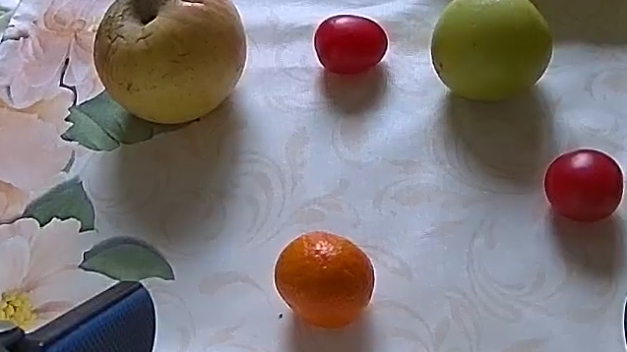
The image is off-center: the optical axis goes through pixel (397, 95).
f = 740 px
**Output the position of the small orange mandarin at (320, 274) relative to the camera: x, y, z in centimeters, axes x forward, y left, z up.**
[25.7, 2.5, -5.5]

